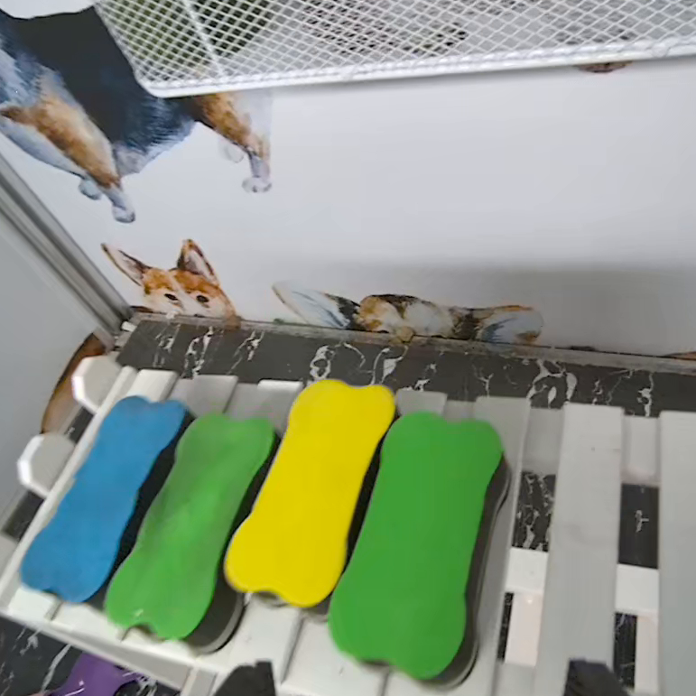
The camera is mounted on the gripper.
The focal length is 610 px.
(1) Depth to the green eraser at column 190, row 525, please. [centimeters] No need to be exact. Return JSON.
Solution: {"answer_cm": 20}
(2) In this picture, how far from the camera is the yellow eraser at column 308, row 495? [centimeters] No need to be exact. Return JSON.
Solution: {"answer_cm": 19}
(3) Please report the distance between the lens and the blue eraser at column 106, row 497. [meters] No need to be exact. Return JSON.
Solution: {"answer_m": 0.21}
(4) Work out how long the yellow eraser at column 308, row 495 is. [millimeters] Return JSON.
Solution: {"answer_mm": 69}
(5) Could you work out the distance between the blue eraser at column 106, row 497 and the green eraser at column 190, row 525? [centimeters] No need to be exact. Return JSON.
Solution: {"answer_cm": 4}
